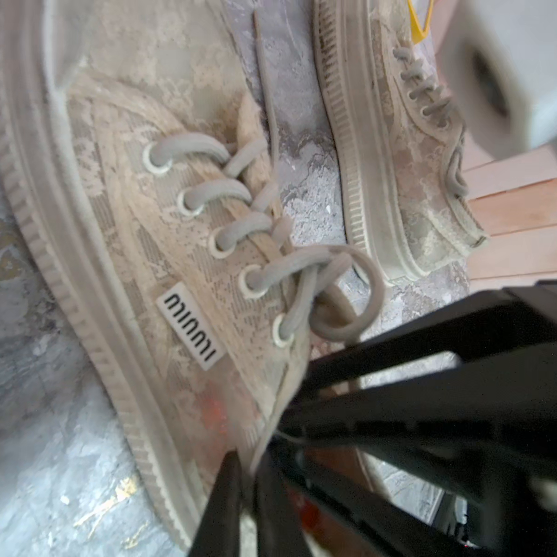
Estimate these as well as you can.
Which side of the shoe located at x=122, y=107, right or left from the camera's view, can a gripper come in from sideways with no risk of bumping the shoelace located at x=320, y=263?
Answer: left
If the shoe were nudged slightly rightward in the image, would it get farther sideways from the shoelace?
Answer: no
